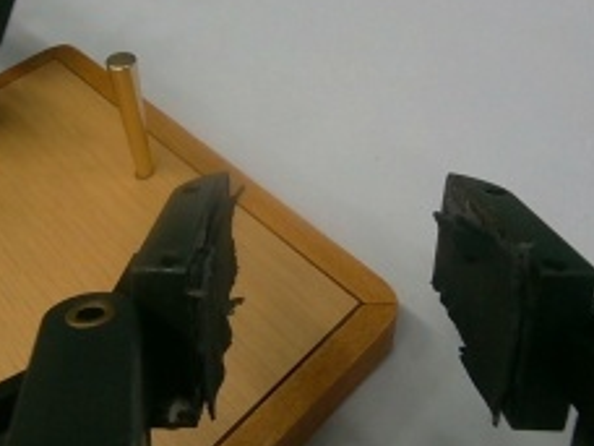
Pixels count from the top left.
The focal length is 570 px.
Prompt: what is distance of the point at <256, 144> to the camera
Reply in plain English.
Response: The depth is 8.2 inches.

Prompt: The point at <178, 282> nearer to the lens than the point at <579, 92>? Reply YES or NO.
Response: YES

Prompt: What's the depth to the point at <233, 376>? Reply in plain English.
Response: Depth: 5.3 inches.

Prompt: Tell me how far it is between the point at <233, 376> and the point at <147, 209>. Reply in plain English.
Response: I get 2.3 inches.

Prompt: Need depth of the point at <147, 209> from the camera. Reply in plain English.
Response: 6.6 inches, roughly.

